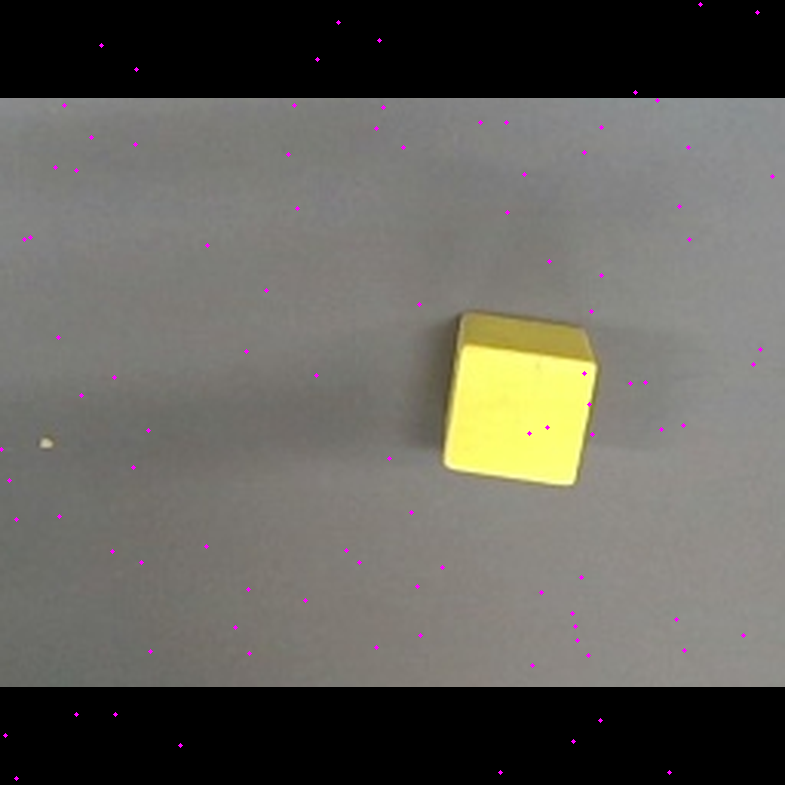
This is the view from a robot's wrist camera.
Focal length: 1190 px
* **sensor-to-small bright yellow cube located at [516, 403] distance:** 0.43 meters
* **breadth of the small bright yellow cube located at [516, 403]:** 0.05 meters
